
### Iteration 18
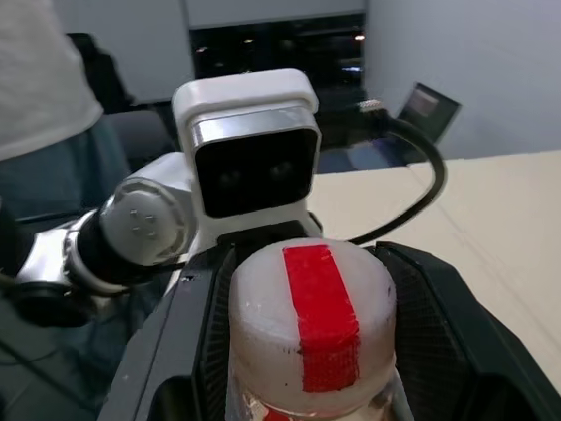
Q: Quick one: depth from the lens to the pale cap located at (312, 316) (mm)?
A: 76mm.
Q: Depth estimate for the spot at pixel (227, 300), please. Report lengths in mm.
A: 85mm.
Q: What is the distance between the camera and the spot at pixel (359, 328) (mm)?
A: 74mm.

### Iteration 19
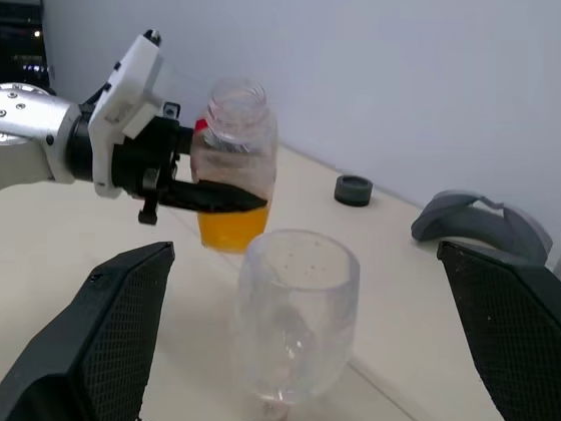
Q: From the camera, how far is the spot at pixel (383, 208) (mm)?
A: 673mm.
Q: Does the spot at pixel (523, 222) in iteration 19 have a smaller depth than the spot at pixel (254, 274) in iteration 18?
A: No.
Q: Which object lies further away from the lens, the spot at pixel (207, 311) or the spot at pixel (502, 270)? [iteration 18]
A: The spot at pixel (502, 270).
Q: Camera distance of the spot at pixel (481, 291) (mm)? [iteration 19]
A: 85mm.
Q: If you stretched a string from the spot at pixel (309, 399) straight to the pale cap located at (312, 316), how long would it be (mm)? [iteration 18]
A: 17mm.
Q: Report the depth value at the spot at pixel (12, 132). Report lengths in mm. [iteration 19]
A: 242mm.
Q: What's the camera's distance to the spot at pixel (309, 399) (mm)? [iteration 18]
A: 78mm.
